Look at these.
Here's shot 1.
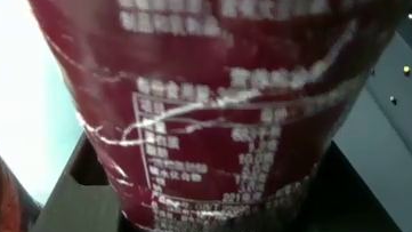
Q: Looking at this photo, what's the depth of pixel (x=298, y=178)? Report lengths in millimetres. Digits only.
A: 69
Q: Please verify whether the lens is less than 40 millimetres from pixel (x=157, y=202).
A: Nope
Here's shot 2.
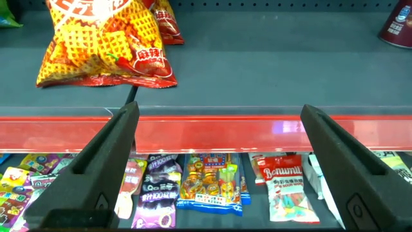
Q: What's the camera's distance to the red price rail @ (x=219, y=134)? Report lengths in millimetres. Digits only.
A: 211
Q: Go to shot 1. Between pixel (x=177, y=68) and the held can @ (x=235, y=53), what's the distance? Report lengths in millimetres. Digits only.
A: 7
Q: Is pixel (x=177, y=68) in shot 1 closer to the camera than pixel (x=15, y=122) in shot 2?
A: Yep
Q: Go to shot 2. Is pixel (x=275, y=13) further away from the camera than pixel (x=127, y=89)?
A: Yep
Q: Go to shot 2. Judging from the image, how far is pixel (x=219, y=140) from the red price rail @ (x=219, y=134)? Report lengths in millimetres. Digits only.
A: 7
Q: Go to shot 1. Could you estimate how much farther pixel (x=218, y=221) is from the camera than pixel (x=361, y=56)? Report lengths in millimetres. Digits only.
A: 23
